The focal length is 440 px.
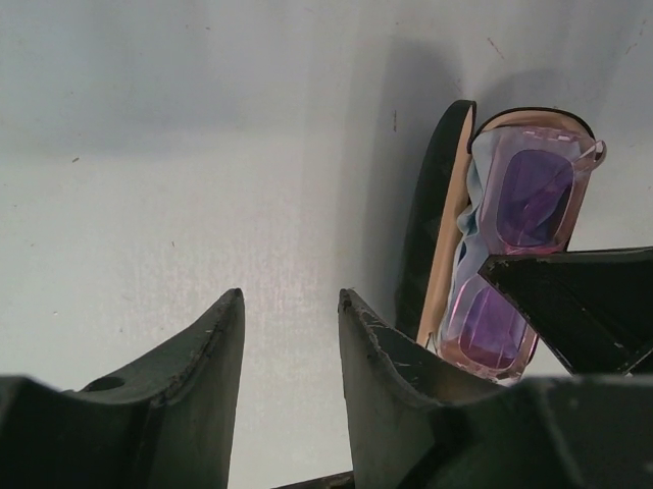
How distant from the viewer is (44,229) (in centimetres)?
18.3

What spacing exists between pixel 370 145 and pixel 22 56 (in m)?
0.157

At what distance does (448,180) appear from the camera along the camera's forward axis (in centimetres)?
23.6

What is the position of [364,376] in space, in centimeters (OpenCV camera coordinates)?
(0.8, 2.7, 9.1)

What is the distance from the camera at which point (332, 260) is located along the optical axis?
243 millimetres

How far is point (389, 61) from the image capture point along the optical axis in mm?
217

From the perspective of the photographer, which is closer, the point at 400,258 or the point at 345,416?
the point at 400,258

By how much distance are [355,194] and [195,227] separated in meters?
0.085

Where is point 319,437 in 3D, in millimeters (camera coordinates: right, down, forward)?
(-5, 127, 286)

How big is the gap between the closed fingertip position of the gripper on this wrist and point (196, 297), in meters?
0.091

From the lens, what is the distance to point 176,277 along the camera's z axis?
0.213m

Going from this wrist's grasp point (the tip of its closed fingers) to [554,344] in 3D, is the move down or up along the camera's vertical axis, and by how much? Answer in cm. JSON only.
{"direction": "down", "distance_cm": 2.9}

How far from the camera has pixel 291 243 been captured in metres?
0.231

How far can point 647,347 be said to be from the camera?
7.29 inches

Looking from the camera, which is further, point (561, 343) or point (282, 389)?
point (282, 389)

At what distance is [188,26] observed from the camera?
17.9 centimetres

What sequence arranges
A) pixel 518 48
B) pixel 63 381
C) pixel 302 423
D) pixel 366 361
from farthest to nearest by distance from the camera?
pixel 302 423
pixel 518 48
pixel 63 381
pixel 366 361

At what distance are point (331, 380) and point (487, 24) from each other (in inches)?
8.55

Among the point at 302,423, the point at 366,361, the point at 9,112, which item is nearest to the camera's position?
the point at 366,361

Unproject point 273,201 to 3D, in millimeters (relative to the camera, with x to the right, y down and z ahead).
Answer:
(-27, -22, 219)

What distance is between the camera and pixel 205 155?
19.9 centimetres

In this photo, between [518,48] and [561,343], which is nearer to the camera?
[561,343]

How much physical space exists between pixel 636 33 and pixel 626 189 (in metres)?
0.099

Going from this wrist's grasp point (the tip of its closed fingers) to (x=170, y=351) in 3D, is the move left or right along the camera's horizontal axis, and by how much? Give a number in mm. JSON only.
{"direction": "left", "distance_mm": 20}

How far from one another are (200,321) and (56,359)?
0.467 feet

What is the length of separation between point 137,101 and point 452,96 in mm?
158

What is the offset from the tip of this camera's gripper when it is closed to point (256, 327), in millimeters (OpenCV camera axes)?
(-26, 28, 91)
